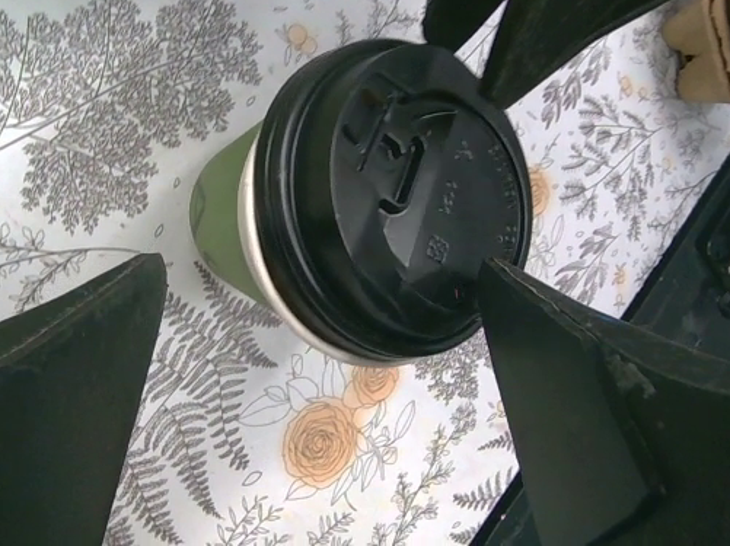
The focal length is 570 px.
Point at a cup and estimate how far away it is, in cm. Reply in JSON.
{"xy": [356, 211], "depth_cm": 13.4}
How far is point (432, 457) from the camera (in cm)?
30.0
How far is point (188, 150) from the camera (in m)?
0.244
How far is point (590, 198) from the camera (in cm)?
36.7
